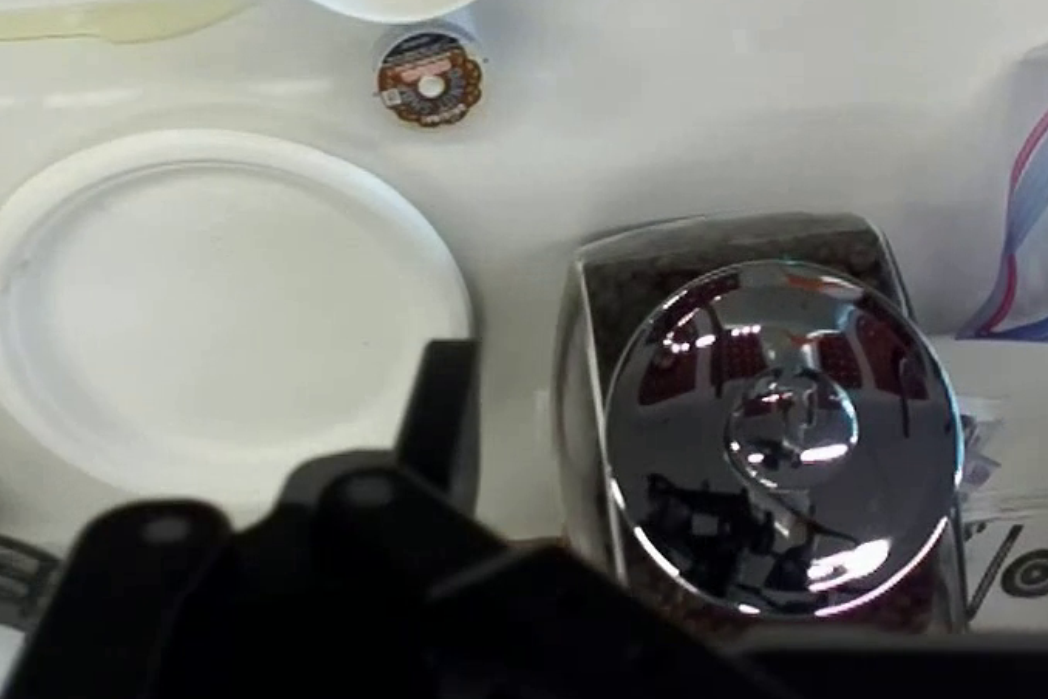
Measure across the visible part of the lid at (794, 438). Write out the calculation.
Actual size ≈ 13.6 cm
Endpoints: (606, 438), (960, 438)
Apparent size = 960 - 606 = 354 px
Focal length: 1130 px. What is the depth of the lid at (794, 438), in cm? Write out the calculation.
Distance from the camera = focal length × actual size / apparent size = 1130 × 13.6 / 354 = 43.4 cm
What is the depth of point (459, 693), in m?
0.095
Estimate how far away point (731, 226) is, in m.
0.513
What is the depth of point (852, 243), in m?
0.473
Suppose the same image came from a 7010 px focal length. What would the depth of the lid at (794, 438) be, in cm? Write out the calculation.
Distance from the camera = focal length × actual size / apparent size = 7010 × 13.6 / 354 = 269.3 cm
